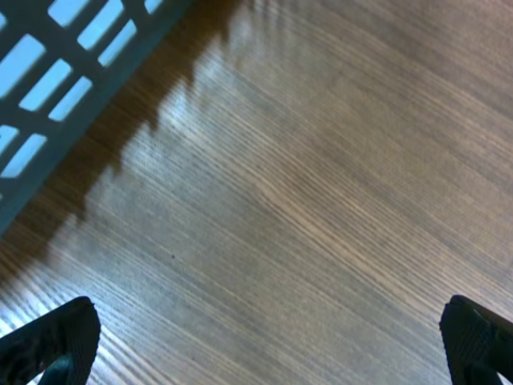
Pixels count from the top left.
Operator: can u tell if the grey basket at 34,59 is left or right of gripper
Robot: Left
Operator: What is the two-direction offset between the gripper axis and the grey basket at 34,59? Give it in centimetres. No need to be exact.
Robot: Left 9 centimetres; up 6 centimetres
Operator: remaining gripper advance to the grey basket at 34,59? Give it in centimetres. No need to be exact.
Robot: 7 centimetres
